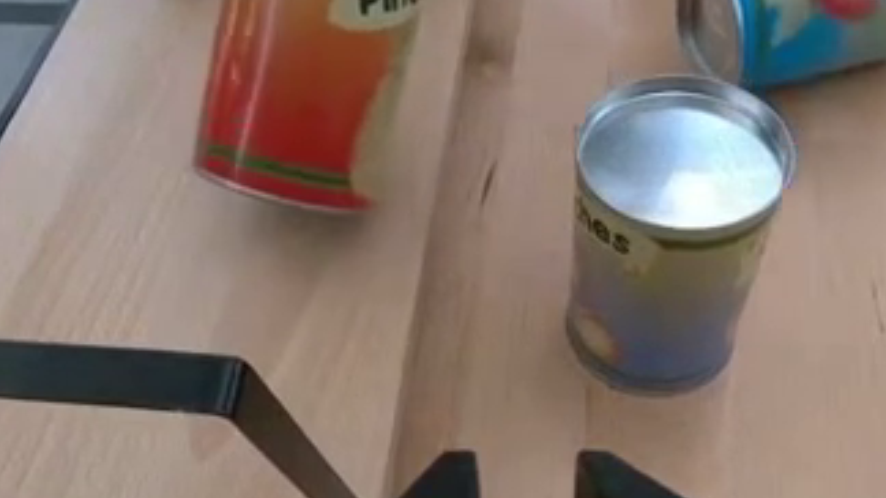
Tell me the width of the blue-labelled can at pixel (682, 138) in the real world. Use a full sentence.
To grasp the blue-labelled can at pixel (682, 138), the gripper must open about 6 centimeters.
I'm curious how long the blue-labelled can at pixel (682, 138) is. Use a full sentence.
At full length, the blue-labelled can at pixel (682, 138) measures close to 11 centimeters.
